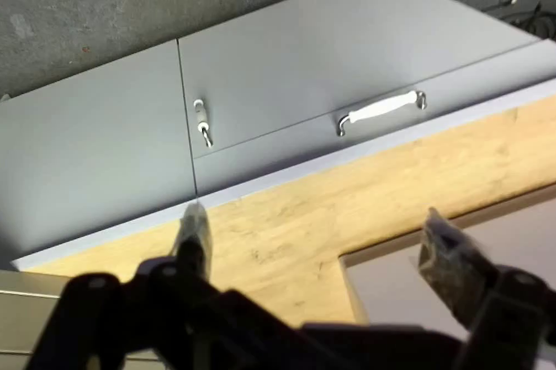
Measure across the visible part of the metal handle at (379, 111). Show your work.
Real size: about 13.1 cm
Endpoints: (338, 125), (425, 97)
Size in the image = sqrt((425 - 338)^2 + (125 - 97)^2) = 91 px
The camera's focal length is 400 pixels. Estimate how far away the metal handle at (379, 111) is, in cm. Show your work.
Distance = focal length * real size / size in the image = 400 * 13.1 / 91 = 57.6 cm
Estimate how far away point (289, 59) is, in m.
0.834
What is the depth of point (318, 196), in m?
0.616
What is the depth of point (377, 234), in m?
0.691
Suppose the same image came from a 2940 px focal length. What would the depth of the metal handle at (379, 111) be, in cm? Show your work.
Distance = focal length * real size / size in the image = 2940 * 13.1 / 91 = 423.2 cm
